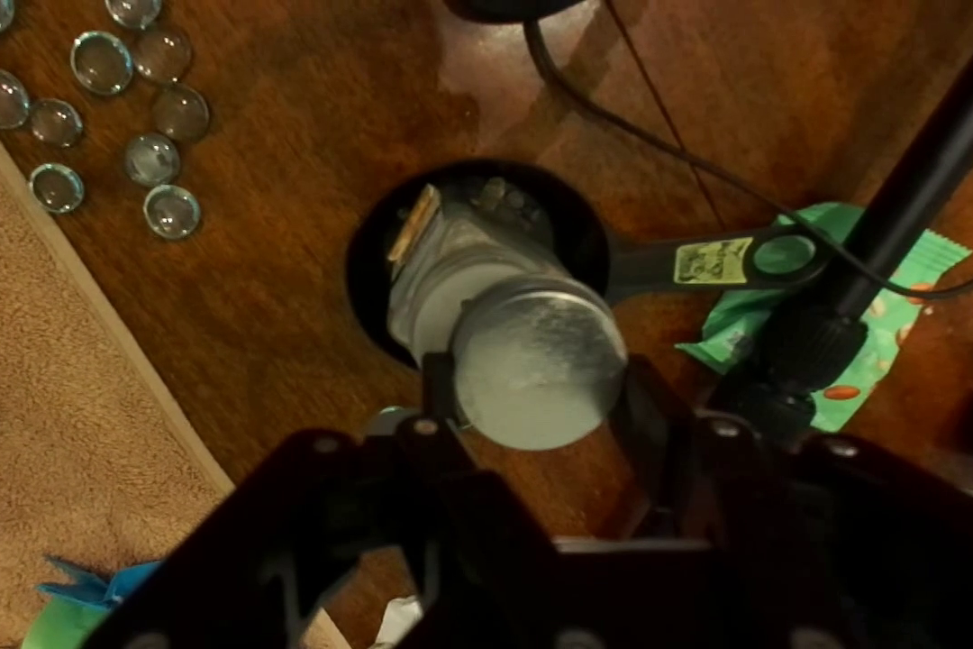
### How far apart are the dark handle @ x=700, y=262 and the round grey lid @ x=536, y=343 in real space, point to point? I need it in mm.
roughly 106 millimeters

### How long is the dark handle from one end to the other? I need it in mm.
It's about 81 millimeters long.

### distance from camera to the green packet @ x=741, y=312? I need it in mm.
269 millimeters or so.

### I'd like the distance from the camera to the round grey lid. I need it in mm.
It's about 159 millimeters away.

